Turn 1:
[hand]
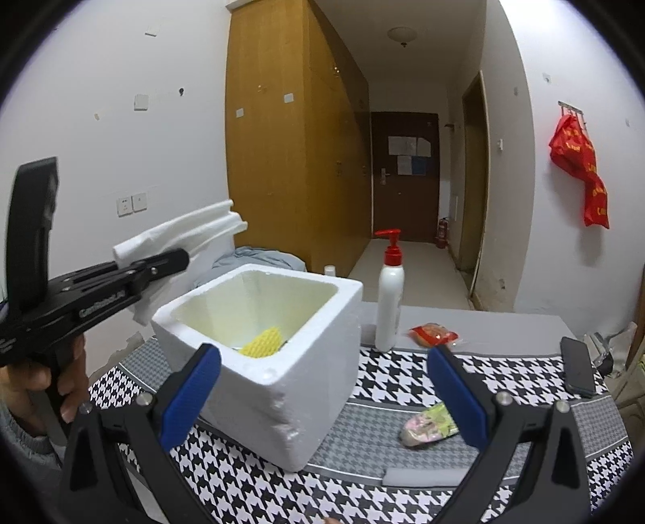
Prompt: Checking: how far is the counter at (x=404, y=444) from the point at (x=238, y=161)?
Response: Somewhere around 1671 millimetres.

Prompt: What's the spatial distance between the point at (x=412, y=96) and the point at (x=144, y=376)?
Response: Best guess: 4157 millimetres.

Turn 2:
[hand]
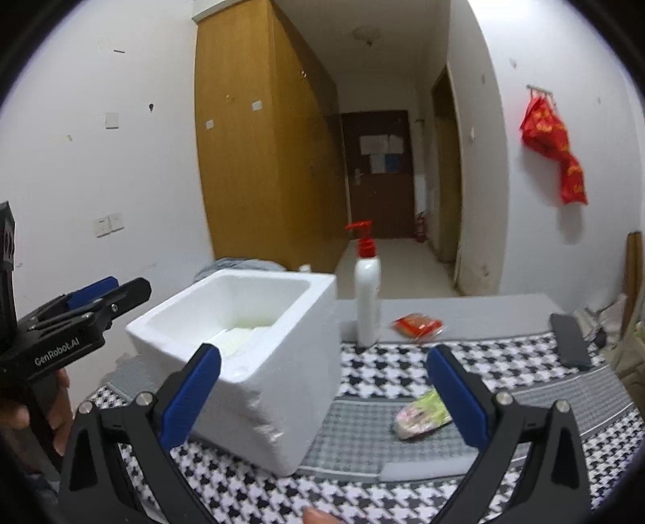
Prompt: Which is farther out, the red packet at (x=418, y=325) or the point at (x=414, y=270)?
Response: the point at (x=414, y=270)

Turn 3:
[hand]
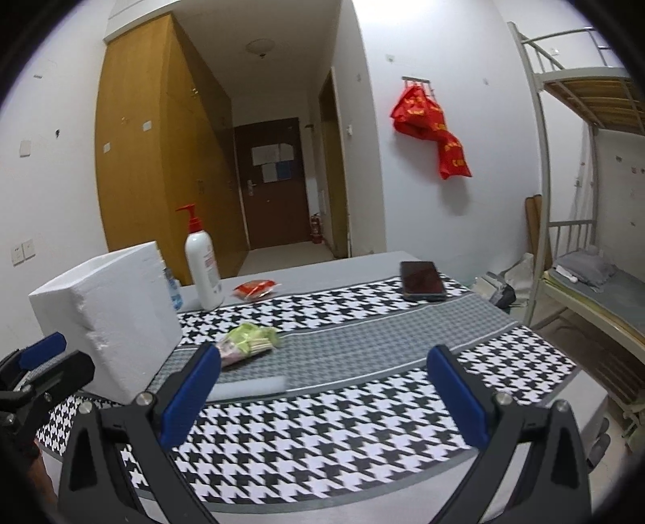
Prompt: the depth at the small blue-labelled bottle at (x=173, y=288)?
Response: The depth is 453 millimetres.

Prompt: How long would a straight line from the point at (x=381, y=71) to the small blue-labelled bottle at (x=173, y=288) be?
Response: Close to 1498 millimetres.

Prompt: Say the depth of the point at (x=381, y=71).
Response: It's roughly 1104 millimetres from the lens.

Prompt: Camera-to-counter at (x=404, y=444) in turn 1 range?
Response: About 220 millimetres from the camera.

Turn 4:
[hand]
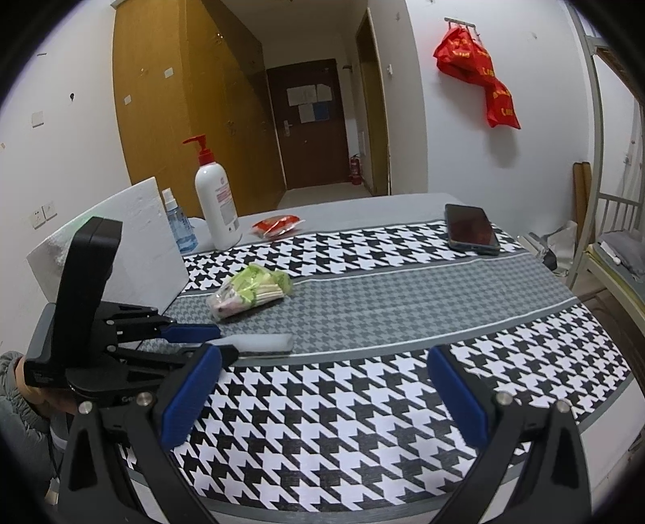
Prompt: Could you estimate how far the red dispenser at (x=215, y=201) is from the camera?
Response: Estimated at 358 millimetres.

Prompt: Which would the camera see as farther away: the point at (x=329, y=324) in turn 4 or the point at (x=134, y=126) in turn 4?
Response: The point at (x=134, y=126) in turn 4, by depth.

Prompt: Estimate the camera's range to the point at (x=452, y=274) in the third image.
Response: Approximately 1556 millimetres.

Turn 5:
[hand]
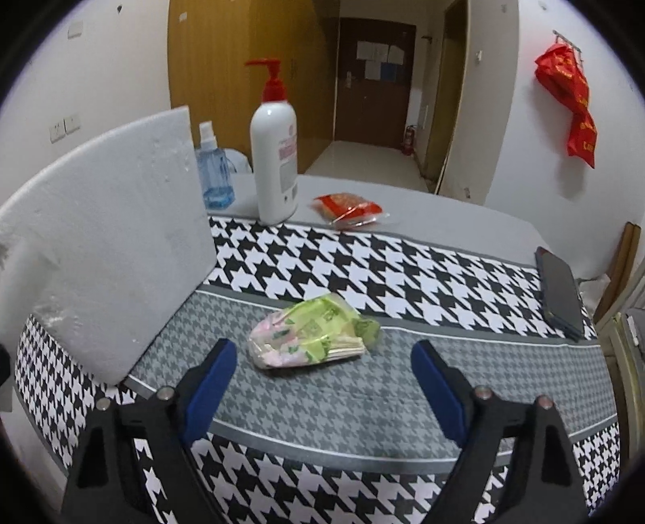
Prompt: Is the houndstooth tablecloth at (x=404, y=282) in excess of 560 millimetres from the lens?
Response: No

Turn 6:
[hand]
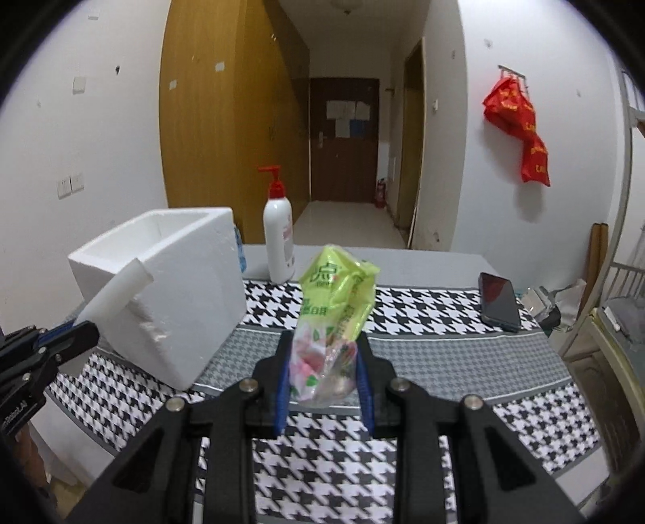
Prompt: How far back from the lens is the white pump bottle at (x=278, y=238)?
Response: 393 millimetres from the camera.

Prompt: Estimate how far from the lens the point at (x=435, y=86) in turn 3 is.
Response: It's about 1157 millimetres away.

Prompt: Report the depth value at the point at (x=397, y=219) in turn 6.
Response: Around 2835 millimetres.

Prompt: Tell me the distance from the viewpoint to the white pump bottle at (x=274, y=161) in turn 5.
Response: Approximately 247 millimetres.

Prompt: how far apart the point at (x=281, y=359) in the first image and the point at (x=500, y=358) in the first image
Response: Estimated: 391 millimetres.

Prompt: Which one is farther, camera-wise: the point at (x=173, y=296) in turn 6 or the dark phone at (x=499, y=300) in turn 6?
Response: The dark phone at (x=499, y=300) in turn 6 is the farther one.

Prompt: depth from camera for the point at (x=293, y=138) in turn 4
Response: It's about 3438 millimetres away.

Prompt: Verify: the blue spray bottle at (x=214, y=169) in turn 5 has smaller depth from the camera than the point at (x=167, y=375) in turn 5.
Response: No

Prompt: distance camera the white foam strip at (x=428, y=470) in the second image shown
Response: I'd estimate 165 millimetres.

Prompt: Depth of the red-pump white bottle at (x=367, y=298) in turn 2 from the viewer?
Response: About 361 millimetres.

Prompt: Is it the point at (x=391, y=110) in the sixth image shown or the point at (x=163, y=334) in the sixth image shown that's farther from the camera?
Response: The point at (x=391, y=110) in the sixth image shown is more distant.

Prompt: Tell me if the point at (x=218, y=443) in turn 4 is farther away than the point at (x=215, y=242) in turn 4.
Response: No

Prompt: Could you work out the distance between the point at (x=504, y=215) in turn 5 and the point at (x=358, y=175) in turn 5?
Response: 2194 millimetres

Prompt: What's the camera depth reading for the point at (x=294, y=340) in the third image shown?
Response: I'd estimate 321 millimetres.

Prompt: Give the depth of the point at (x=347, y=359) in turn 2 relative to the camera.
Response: 366 millimetres.

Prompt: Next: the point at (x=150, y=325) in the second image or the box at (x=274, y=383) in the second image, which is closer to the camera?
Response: It's the box at (x=274, y=383) in the second image.

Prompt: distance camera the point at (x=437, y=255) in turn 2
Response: About 2794 millimetres from the camera.

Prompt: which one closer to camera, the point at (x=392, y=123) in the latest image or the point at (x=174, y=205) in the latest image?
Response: I'd say the point at (x=174, y=205) in the latest image.

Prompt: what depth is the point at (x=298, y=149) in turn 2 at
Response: 1654 millimetres.

